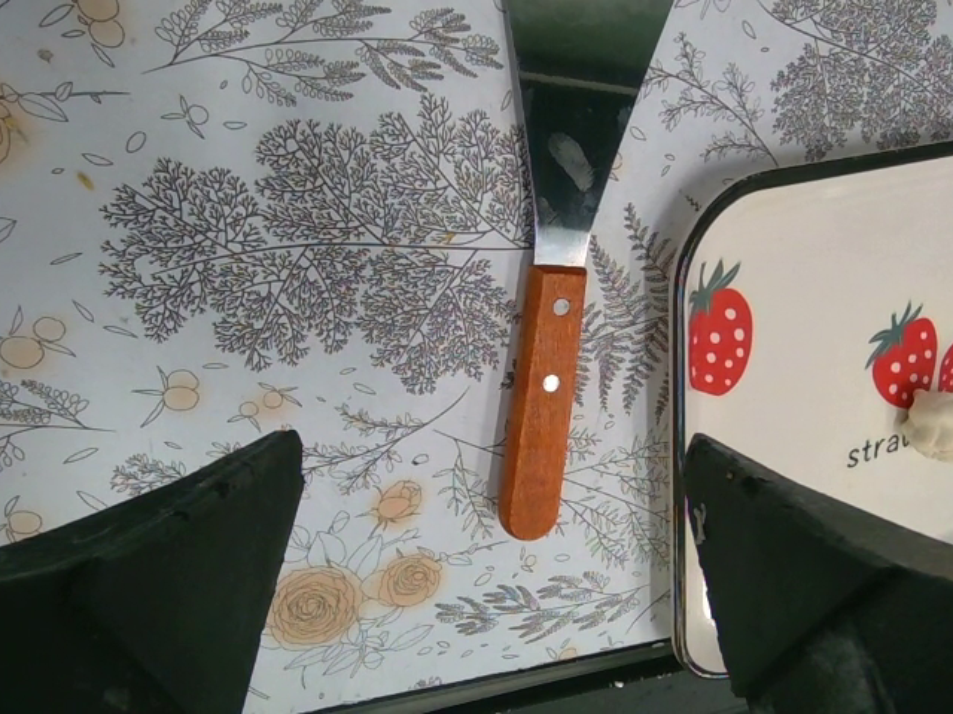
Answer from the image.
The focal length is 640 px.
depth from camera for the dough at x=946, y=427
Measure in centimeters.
Close to 33.3 cm.

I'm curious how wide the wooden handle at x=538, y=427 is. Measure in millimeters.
Maybe 23 mm.

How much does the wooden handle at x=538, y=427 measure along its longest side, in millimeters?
115 mm, roughly.

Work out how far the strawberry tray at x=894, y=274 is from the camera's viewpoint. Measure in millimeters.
318 mm.

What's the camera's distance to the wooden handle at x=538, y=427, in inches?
Roughly 10.1 in from the viewpoint.

